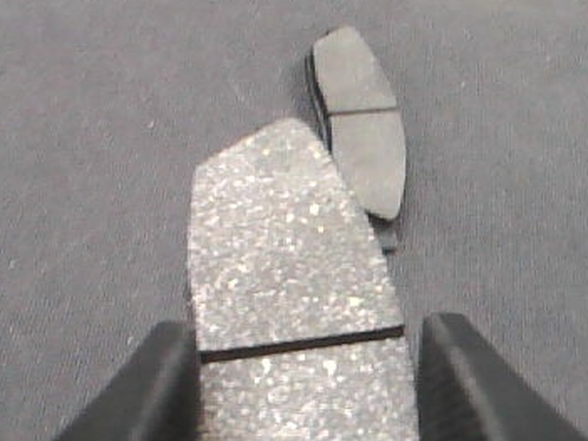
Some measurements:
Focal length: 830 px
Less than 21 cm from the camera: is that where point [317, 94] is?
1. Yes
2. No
2
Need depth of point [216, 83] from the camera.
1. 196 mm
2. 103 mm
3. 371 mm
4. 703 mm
3
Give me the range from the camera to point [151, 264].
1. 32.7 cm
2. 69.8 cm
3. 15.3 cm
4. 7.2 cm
1
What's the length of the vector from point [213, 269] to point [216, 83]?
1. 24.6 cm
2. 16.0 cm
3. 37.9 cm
1
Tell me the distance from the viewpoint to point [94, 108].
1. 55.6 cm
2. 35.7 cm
2
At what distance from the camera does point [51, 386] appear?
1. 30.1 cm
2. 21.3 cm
1
